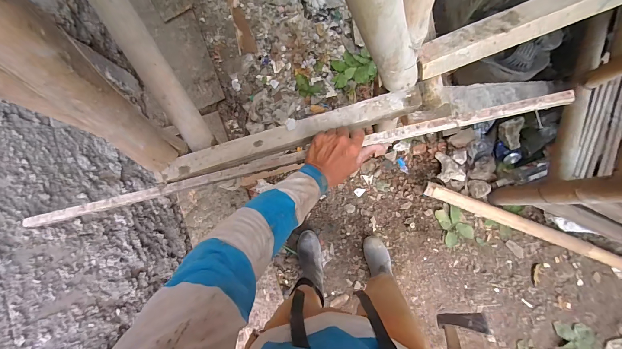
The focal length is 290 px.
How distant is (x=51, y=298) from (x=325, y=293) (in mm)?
936

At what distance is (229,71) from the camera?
4.619 ft

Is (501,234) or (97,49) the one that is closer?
(97,49)

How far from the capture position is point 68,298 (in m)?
0.67

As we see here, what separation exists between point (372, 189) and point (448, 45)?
34.73 inches

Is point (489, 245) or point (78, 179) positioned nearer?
point (78, 179)

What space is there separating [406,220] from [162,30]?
1.45 meters

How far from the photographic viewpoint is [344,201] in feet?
4.33

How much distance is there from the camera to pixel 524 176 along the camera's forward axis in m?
1.21

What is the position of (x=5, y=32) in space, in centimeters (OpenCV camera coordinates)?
(-23.2, -10.8, 21.9)

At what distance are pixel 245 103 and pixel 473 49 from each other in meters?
1.11

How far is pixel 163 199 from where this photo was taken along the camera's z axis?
123.1 centimetres

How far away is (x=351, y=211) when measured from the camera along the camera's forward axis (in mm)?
1314

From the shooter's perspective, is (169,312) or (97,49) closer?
(169,312)

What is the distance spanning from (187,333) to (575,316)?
63.56 inches

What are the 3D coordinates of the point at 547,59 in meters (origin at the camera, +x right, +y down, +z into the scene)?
(0.821, -0.400, 1.002)

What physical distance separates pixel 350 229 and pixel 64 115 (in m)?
1.12

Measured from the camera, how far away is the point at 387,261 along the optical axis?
125.3cm

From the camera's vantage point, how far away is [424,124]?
51.3 centimetres

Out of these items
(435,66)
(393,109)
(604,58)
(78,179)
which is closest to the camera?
(435,66)

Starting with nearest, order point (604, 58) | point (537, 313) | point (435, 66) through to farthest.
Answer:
point (435, 66) < point (604, 58) < point (537, 313)

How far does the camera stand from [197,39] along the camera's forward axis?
4.580 ft

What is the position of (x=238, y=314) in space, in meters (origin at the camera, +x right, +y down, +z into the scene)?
(-0.068, 0.130, 0.269)
